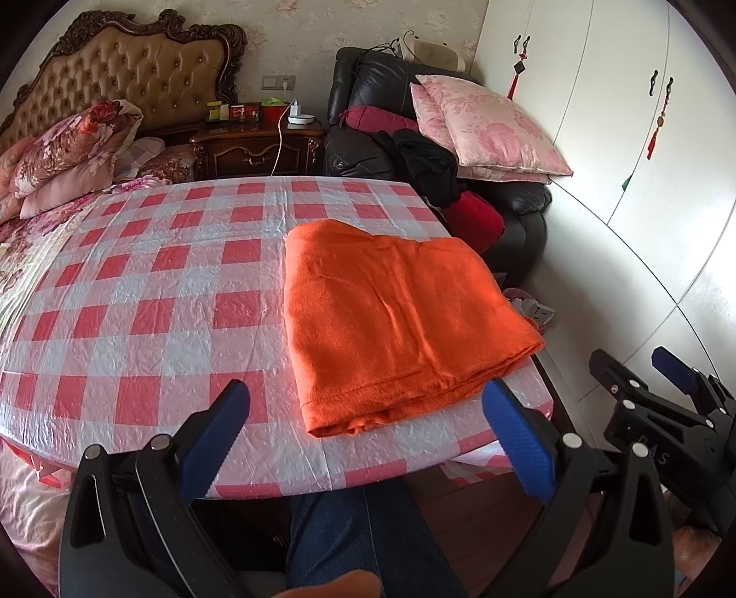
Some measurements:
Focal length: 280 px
I want the one farther from the camera, point (169,207) or point (439,442).
Answer: It's point (169,207).
I want the one farther from the camera, point (361,238) or point (325,69).
Answer: It's point (325,69).
I want the one farther from the camera, point (128,295) or point (167,204).
Answer: It's point (167,204).
How far is it from point (325,69) over to point (167,204)?
Answer: Looks like 1305 mm.
If I'm looking through this camera, how far away is point (147,241)?
Answer: Close to 363 mm.
